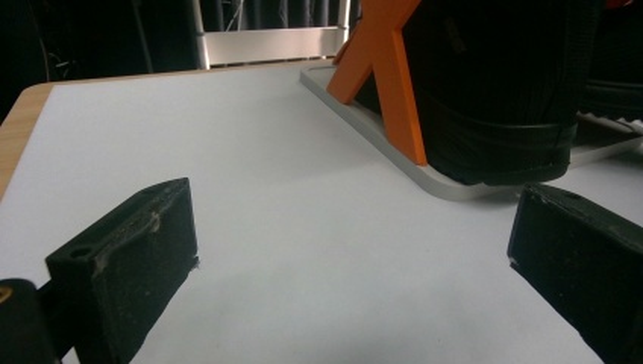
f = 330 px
viewer distance to the orange legs at <387, 76> = 22.9cm
sensor-to-spot at pixel <396, 164> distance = 24.2cm
line length the spot at pixel <213, 134> to the orange legs at <387, 76> = 14.5cm
the spot at pixel <213, 134> depth (from camera) = 27.1cm
the spot at pixel <449, 146> depth from viewpoint = 20.7cm
camera range to the spot at pixel <328, 84> = 34.8cm
the spot at pixel <343, 87> camera range = 29.2cm
